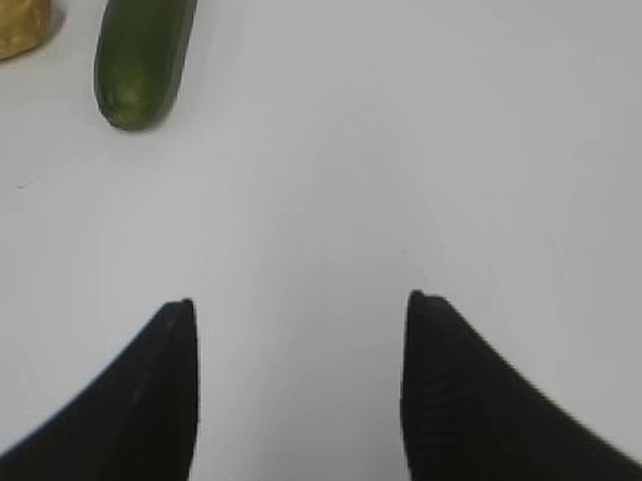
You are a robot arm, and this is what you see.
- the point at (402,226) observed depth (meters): 0.40
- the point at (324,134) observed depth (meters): 0.43
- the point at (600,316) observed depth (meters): 0.38
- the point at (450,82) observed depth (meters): 0.46
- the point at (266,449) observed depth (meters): 0.34
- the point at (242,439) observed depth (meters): 0.34
